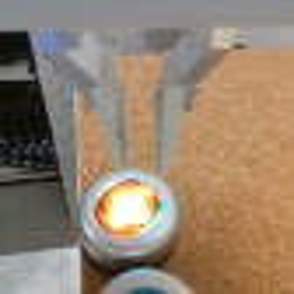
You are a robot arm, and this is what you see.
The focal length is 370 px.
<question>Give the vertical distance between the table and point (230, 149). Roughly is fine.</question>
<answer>0 inches</answer>
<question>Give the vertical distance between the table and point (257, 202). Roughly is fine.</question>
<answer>0 inches</answer>
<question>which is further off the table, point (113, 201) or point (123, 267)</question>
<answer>point (113, 201)</answer>
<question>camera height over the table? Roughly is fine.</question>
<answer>10 inches</answer>
